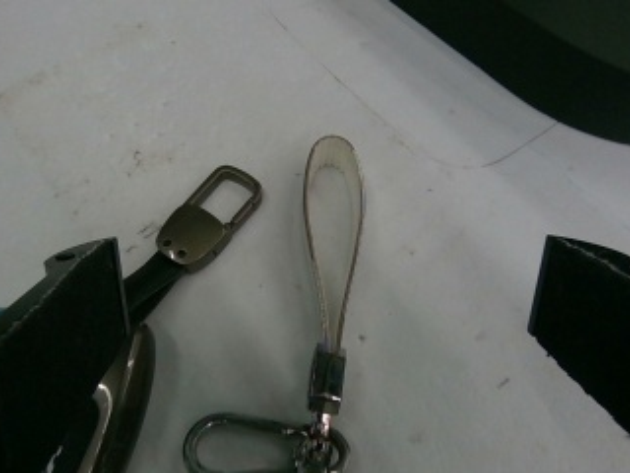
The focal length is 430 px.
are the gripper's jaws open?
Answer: yes, they're open
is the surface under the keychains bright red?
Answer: no, the surface is a whitish grey with some marks on it.
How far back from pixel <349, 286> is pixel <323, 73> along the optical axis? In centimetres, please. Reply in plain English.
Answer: The difference in camera distance, pixel <323, 73> minus pixel <349, 286>, is 4.5 cm.
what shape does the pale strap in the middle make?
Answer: a long teardrop loop
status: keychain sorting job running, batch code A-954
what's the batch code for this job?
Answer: A-954
